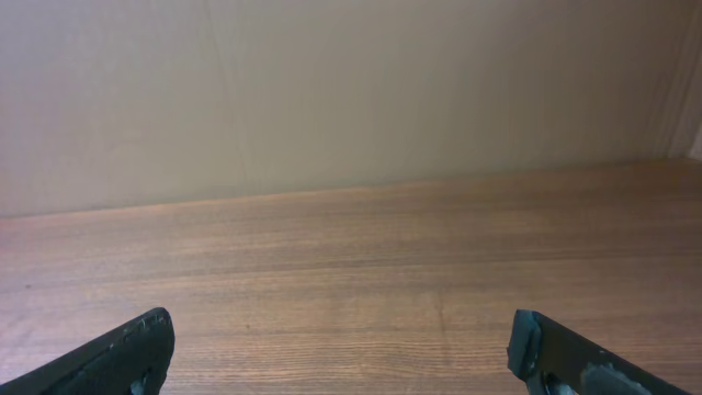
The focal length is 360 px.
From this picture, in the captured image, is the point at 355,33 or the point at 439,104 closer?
the point at 355,33

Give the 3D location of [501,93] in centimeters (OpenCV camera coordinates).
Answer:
(24.7, -16.5, 56.7)

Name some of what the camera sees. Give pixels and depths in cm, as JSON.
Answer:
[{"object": "plain beige wall", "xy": [328, 89], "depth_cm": 57.5}]

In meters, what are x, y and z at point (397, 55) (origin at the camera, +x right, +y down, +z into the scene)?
(0.078, -0.218, 0.549)

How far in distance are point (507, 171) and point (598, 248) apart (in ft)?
0.775

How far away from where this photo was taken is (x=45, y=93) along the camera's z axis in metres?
0.595

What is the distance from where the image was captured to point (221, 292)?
407 millimetres

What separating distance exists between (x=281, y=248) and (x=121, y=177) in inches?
15.56

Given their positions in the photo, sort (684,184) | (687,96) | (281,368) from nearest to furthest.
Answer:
1. (281,368)
2. (684,184)
3. (687,96)

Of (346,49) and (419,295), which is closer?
(419,295)

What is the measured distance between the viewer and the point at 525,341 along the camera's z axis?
91 mm

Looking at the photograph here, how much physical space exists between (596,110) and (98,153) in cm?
86.0

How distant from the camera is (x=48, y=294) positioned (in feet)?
1.455

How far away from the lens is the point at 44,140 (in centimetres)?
63.2

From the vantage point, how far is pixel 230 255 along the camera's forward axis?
47.5 cm

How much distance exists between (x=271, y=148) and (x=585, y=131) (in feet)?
1.739

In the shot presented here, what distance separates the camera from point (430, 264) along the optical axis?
409 mm

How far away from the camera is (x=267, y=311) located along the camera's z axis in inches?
14.59
